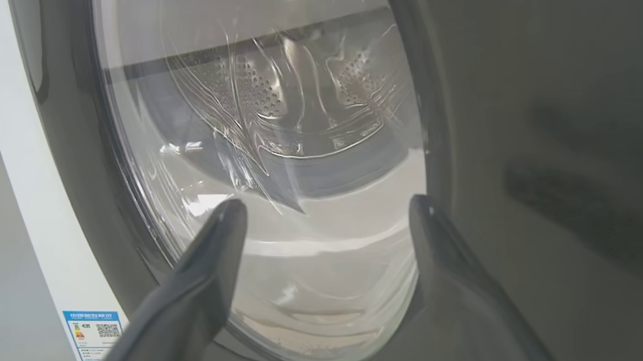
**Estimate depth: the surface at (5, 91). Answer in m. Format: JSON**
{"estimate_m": 0.360}

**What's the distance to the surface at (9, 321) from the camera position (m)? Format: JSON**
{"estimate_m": 0.652}

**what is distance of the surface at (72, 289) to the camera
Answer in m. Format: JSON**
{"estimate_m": 0.496}

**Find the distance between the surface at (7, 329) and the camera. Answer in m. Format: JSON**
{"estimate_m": 0.642}

